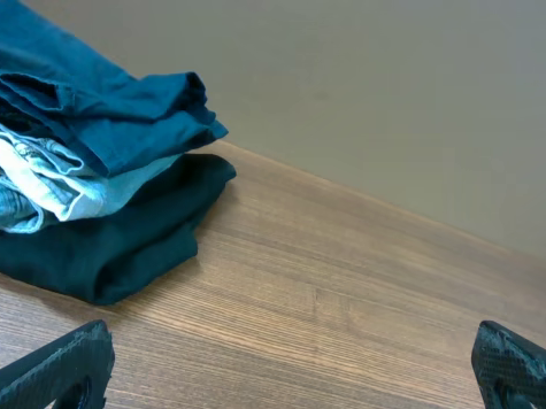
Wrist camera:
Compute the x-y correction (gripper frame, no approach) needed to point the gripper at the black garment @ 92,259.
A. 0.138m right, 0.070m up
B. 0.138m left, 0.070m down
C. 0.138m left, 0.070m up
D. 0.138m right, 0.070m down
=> B
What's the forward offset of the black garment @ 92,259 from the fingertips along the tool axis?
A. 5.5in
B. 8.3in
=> A
